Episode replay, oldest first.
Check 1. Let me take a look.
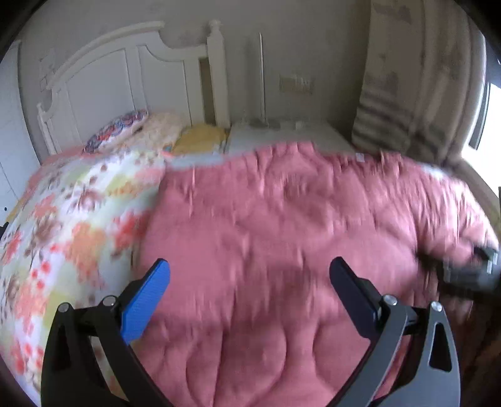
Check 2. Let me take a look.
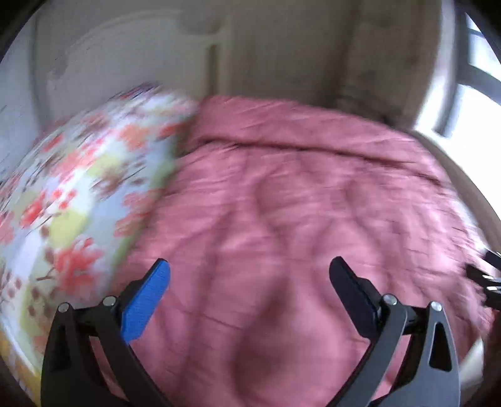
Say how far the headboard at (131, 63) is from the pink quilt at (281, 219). 132.3 cm
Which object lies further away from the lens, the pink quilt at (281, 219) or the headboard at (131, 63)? the headboard
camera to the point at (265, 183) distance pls 20.1 cm
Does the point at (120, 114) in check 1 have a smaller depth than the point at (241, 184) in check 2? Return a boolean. false
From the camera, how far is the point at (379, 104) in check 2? 64.5 cm
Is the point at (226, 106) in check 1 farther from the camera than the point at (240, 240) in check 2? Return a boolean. true
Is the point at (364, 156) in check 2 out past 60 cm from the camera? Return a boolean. false
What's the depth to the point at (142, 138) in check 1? 68.2 cm
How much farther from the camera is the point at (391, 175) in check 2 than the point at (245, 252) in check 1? 7.7 cm
